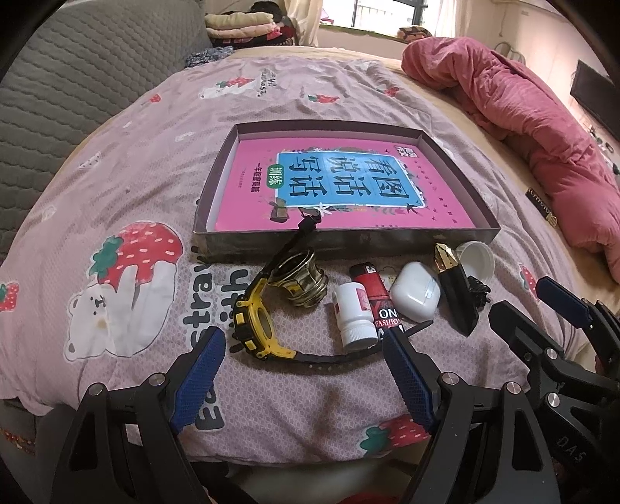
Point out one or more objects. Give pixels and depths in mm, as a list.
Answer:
- bed (128, 163): 285 mm

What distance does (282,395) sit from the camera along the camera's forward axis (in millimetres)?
152

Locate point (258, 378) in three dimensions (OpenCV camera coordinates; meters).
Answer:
(-0.034, 0.080, 0.156)

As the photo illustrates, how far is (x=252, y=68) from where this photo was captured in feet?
1.927

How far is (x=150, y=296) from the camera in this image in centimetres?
17.5

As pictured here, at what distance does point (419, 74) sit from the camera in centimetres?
70.9

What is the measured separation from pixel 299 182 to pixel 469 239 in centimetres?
19.6

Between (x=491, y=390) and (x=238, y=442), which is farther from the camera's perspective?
(x=238, y=442)

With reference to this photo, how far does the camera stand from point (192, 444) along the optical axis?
130 millimetres

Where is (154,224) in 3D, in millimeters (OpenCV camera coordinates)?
(-166, -45, 222)

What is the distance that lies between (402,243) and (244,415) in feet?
0.626

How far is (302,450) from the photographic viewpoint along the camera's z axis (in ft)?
0.459

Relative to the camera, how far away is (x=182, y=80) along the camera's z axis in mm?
527

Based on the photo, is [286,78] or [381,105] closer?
[381,105]

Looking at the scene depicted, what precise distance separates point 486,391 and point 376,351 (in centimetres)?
10.5

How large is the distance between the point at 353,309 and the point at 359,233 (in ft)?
0.199

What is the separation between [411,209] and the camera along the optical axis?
0.245 meters

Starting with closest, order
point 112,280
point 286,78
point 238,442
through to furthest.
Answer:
point 238,442 → point 112,280 → point 286,78
